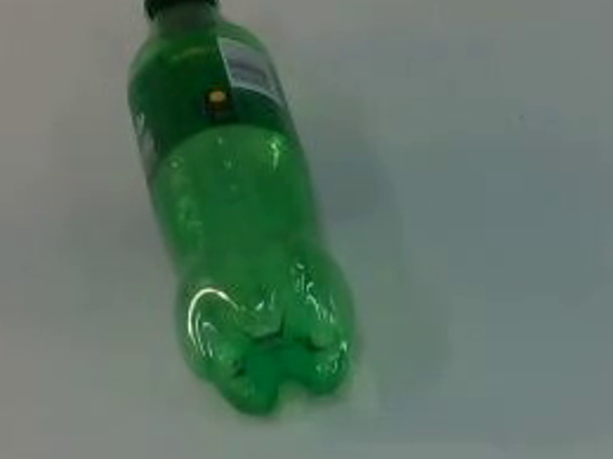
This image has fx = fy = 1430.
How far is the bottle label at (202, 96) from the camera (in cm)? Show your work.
Physical size ≈ 5.5 cm
Endpoints: (135, 117), (275, 75)
Apparent size = √((275 − 135)² + (117 − 75)²) = 146 px
Distance = focal length × physical size ÷ apparent size = 1430 × 5.5 ÷ 146 = 53.9 cm
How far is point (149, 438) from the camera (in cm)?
51.2
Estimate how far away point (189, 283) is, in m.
0.495
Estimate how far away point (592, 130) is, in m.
0.613
